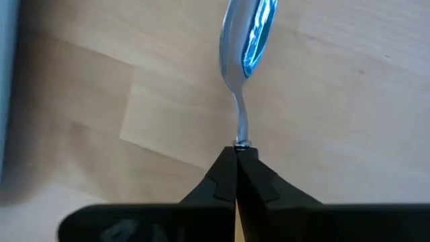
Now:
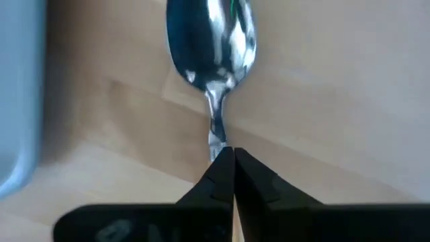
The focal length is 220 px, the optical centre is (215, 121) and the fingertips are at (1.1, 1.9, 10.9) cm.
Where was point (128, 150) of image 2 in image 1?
[91, 188]
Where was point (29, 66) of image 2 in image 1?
out of view
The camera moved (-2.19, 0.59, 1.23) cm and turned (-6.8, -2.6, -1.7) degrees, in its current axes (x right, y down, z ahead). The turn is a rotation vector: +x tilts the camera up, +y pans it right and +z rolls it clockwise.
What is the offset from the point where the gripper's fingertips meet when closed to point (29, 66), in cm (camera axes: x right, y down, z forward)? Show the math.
Match in image 1: out of view, so can't triangulate
Depth: about 11.3 cm
Right of the camera = (x - centre x) * depth / focal length = (29 - 215) * 11.3 / 220 = -9.6 cm
Down from the camera = (y - centre y) * depth / focal length = (66 - 121) * 11.3 / 220 = -2.8 cm
Offset = (right, down, depth) - fingertips = (-9.6, -2.8, 11.3) - (1.1, 1.9, 10.9) = (-10.7, -4.7, 0.4) cm
Between the fingers? no
